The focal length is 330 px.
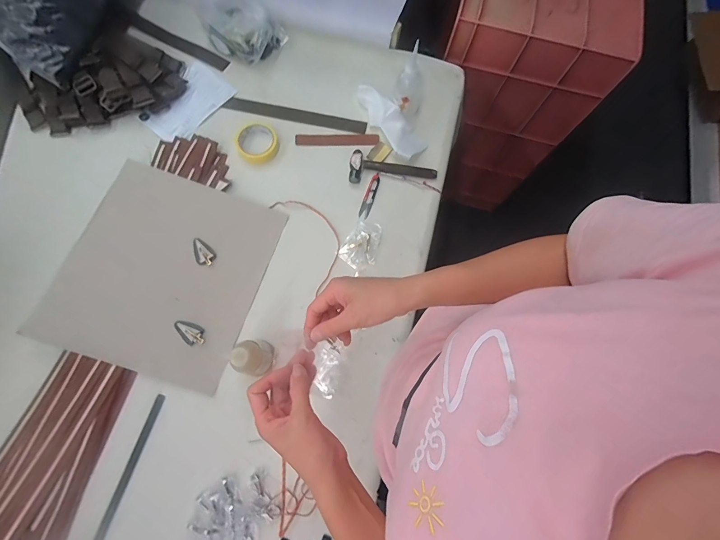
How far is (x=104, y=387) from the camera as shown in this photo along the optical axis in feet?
2.065

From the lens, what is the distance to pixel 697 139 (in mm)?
1603

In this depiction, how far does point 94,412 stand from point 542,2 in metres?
1.353

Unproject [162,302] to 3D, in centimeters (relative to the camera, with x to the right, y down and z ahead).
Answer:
(-39.1, 6.5, 65.5)

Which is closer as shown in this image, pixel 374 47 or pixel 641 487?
pixel 641 487

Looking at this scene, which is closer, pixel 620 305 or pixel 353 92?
pixel 620 305

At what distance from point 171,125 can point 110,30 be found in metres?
0.342

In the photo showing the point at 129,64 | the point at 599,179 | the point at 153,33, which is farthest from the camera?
the point at 599,179

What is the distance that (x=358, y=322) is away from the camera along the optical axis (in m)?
0.370

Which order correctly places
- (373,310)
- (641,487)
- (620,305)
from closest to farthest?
(641,487) → (620,305) → (373,310)

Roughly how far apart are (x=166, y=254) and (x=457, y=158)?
41.19 inches

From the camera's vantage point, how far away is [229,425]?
1.999 feet

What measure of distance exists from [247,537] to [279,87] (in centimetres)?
94.5

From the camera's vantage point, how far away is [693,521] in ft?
0.457

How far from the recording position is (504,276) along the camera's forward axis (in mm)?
370

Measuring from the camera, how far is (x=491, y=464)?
0.212 m

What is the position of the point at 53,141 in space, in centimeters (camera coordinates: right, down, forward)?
(-71.6, -30.0, 77.0)

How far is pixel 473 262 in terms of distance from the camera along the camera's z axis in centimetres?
38.8

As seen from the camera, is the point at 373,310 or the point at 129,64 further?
the point at 129,64

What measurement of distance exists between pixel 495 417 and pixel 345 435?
44.5cm

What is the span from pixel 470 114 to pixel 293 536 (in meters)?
1.158

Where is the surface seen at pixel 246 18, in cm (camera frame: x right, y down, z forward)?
(-24.7, -54.4, 71.5)

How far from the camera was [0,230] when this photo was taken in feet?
2.357
